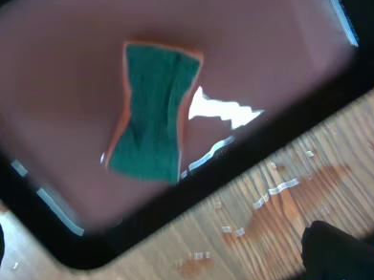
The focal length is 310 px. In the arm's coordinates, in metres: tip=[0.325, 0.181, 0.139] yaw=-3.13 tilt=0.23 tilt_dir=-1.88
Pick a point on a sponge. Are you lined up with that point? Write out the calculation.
Sponge: at (153, 110)
Where the gripper would land: (138, 126)
Error right in the image: about 0.011 m
Error up in the image: about 0.013 m
Image right, in the arm's axes = (cos(yaw), sin(yaw)) = (cos(-3.13), sin(-3.13)) = (-1.000, -0.012)
Image up, in the arm's axes = (-sin(yaw), cos(yaw)) = (0.012, -1.000)
Move = error right * image right + error up * image up = 0.011 * (-1.000, -0.012) + 0.013 * (0.012, -1.000) = (-0.011, -0.013) m
Target = tip + move = (0.325, 0.181) + (-0.011, -0.013) = (0.314, 0.168) m
Length of the move = sqrt((-0.011)^2 + (-0.013)^2) = 0.017 m
Lined up (within 0.02 m)? 0.017 < 0.02, so yes
